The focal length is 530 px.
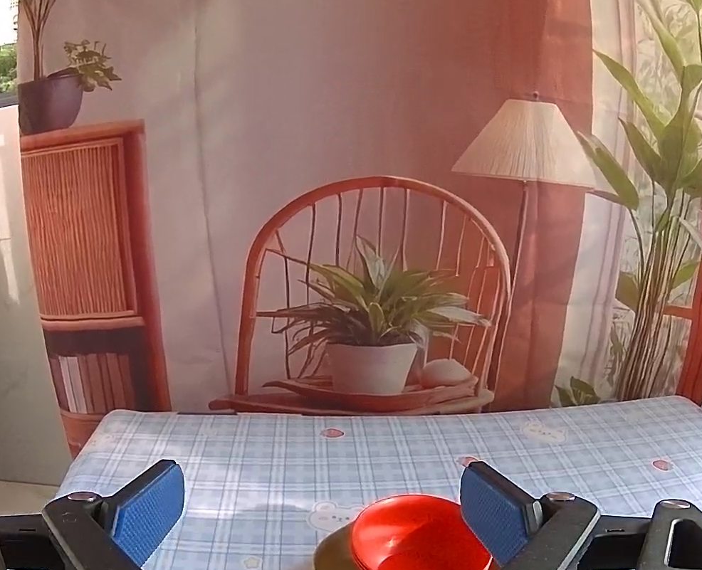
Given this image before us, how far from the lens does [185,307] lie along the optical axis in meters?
0.77

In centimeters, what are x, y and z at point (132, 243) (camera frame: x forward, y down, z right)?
(72.9, -6.5, -31.6)

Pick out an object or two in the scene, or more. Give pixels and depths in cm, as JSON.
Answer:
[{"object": "blue checked cloth", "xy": [329, 459], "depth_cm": 63.0}]

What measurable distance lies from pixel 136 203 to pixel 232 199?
0.459ft

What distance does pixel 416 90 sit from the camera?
71.3 cm

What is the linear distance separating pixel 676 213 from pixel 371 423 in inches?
25.41

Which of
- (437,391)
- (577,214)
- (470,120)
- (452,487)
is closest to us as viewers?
(452,487)

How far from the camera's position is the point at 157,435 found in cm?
66.2

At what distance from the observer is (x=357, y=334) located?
812 mm

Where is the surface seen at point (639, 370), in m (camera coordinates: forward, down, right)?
(0.895, 0.148, 0.550)

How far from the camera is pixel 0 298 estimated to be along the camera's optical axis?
3.569 feet

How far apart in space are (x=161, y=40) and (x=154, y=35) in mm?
13

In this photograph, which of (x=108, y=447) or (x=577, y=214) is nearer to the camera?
(x=108, y=447)

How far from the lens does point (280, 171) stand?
0.73 m

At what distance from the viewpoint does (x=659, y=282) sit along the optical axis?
0.84m

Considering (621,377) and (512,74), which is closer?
(512,74)

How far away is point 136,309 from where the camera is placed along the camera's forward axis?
2.483 ft

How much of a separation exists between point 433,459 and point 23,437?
115.3 centimetres
